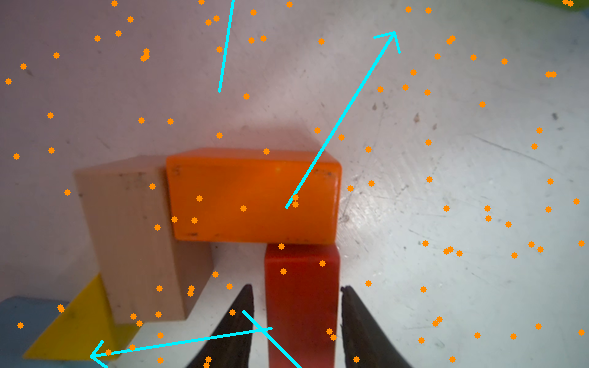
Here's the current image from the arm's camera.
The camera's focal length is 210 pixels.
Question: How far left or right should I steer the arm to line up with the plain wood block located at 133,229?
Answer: Left 5.9 centimeters.

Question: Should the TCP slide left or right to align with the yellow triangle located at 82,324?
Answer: Left.

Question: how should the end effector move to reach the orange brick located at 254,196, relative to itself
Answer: Left 1.5 centimeters, then up 5.1 centimeters, then back 0.1 centimeters.

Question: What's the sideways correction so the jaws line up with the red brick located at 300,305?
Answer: Right 0.2 centimeters.

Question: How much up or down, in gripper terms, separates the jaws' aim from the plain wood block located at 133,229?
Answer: Up 3.9 centimeters.

